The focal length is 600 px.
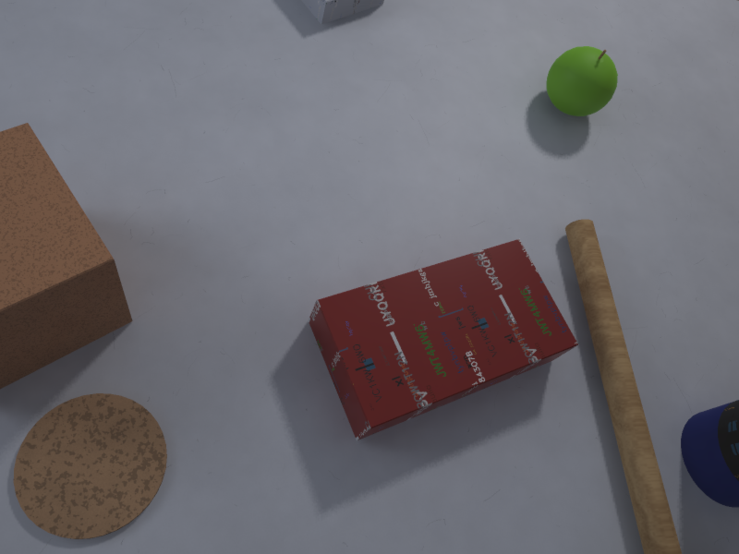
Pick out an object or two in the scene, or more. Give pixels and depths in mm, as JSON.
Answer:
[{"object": "coaster", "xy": [90, 466], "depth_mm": 369}, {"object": "box", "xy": [437, 335], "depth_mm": 424}]

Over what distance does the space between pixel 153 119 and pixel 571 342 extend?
380 millimetres

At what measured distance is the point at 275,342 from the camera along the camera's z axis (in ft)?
1.43

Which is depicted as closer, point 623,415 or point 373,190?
point 623,415

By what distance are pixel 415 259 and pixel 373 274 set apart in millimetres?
40

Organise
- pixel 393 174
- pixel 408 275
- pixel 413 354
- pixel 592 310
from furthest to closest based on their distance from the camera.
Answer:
pixel 393 174 > pixel 592 310 > pixel 408 275 > pixel 413 354

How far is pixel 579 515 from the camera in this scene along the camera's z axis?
43.5 cm

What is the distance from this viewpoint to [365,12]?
2.008 feet

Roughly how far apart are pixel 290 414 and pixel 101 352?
135mm

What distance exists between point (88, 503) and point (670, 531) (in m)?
0.39

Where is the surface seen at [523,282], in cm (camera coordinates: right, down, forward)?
(11.9, 0.4, 46.2)

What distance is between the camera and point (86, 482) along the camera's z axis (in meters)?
0.36

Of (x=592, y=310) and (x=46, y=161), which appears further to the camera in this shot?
(x=592, y=310)

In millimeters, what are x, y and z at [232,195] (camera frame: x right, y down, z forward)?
(-111, -66, 481)

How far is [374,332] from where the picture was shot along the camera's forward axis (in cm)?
41.4

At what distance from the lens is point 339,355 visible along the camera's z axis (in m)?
0.40

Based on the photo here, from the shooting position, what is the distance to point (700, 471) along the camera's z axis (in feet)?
1.51

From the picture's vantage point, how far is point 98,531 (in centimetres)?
35.5
